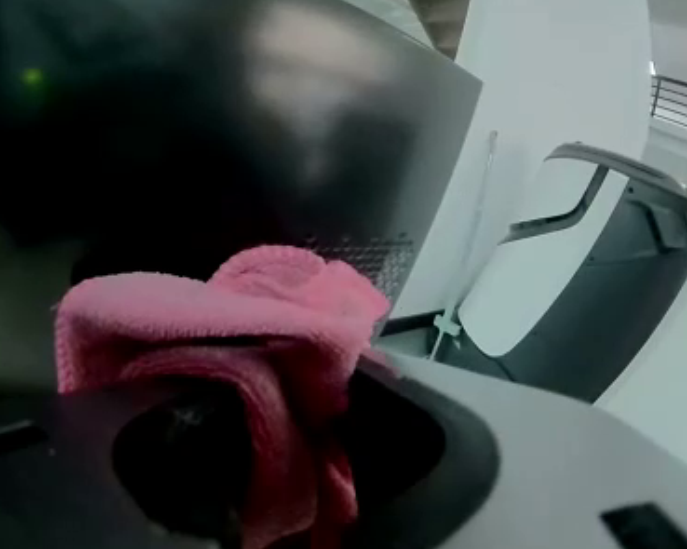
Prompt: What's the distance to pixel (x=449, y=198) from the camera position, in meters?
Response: 1.042 meters.

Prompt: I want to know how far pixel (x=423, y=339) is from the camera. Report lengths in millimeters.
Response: 1430 millimeters.

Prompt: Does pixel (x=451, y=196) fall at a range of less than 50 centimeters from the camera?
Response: No.

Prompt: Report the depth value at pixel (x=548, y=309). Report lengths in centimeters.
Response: 86.9 centimeters.

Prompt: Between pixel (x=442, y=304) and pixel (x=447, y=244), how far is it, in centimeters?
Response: 39.5 centimeters.

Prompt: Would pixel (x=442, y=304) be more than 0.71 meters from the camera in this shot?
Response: Yes.

